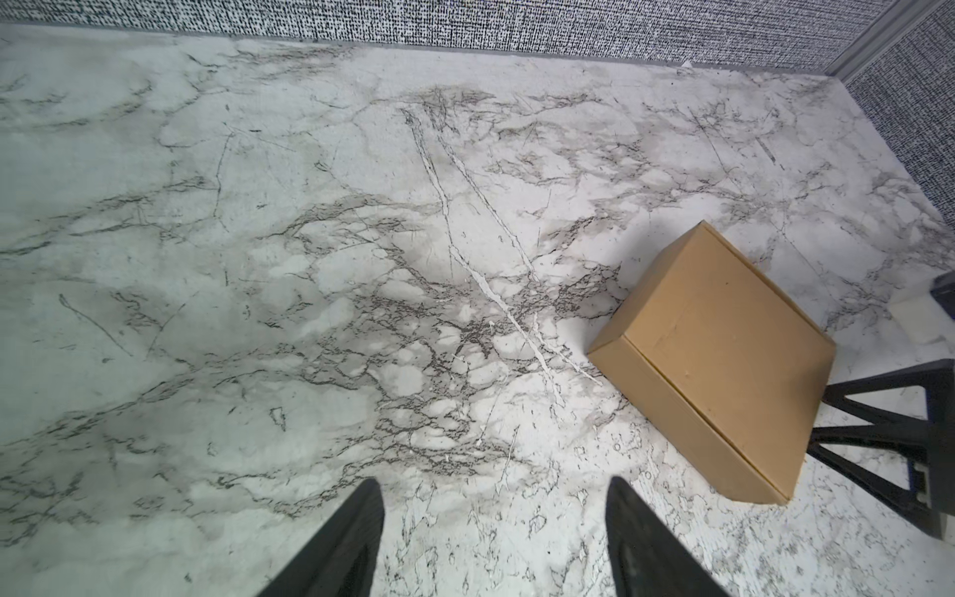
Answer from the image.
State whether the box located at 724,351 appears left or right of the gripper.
Right.
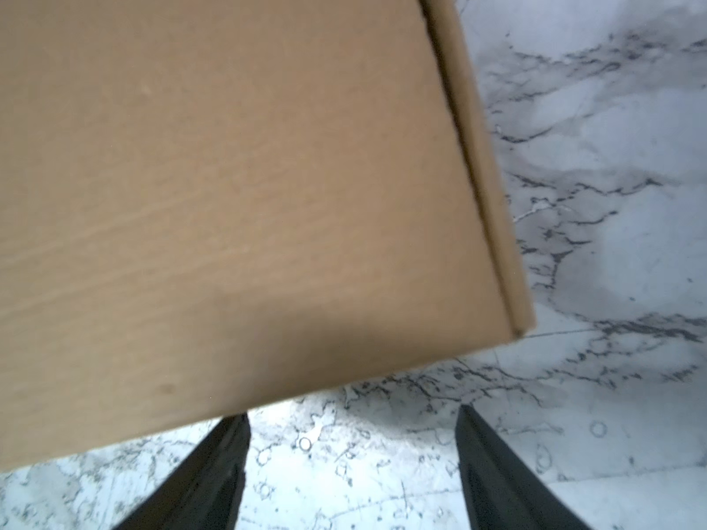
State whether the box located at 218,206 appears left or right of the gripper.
Left.
